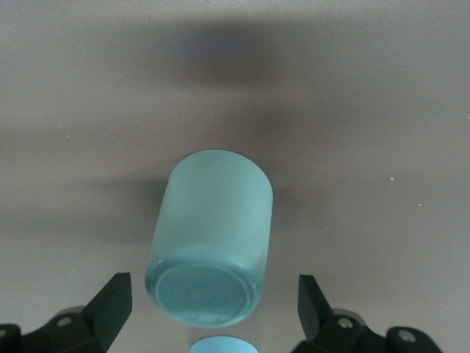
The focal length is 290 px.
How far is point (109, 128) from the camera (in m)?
0.182
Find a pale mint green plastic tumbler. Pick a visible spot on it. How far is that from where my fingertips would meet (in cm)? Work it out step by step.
Where the fingertips would meet: at (218, 281), depth ≈ 16.4 cm
Pale mint green plastic tumbler: at (204, 276), depth ≈ 12.5 cm
Forward = object depth - fingertip depth = 12.5 - 16.4 = -3.9 cm
Right of the fingertips ≈ -0.3 cm
Down from the fingertips ≈ -1.6 cm
Distance = sqrt(forward^2 + right^2 + down^2) = sqrt((-3.9)^2 + (-0.3)^2 + (-1.6)^2) = 4.2 cm
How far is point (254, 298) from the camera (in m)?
0.132
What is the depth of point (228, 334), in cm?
28.6
